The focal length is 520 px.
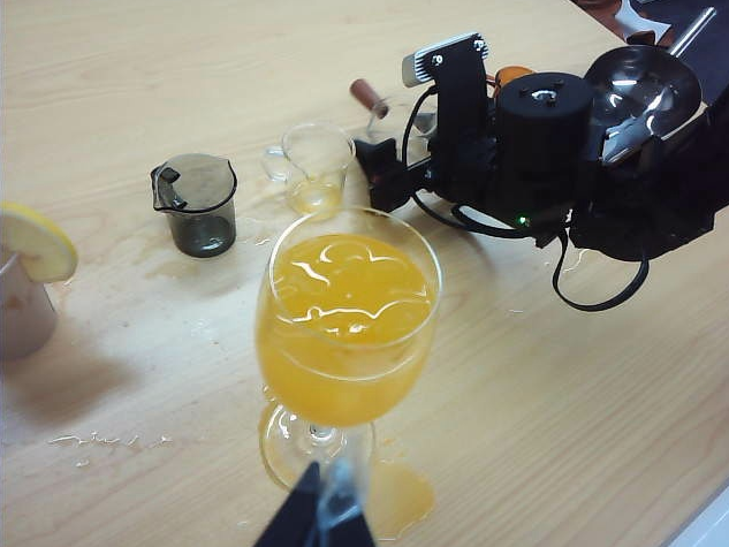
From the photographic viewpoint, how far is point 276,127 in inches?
20.59

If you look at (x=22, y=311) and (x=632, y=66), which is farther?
(x=632, y=66)

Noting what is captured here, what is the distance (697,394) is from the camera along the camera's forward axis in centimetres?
41.4

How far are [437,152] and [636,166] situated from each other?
0.150 meters

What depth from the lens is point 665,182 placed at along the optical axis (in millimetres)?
308

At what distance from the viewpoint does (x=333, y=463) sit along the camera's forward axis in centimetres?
34.7

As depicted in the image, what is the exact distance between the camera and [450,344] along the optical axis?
1.345ft

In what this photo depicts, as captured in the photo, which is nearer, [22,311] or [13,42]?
[22,311]

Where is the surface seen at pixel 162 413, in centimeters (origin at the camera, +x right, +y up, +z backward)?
(-13.4, -9.3, -35.2)

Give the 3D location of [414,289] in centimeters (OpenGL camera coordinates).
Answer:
(2.0, -0.7, -21.0)

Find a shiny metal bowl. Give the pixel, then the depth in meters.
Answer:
[644, 90], 0.599 meters

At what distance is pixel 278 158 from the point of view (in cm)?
49.9

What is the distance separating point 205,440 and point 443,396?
6.62 inches

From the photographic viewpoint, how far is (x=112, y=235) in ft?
1.396

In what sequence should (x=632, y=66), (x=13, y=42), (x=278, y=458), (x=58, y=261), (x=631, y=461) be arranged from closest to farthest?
(x=58, y=261)
(x=278, y=458)
(x=631, y=461)
(x=13, y=42)
(x=632, y=66)

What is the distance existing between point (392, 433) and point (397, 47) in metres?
0.464

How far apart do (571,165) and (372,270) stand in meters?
0.196

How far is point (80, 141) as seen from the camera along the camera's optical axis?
478mm
